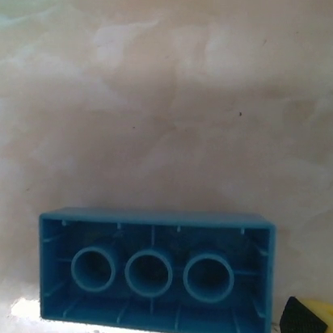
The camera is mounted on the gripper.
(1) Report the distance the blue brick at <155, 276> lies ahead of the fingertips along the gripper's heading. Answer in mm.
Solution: 12 millimeters
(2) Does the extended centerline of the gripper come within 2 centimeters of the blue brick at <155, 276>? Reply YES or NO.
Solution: YES
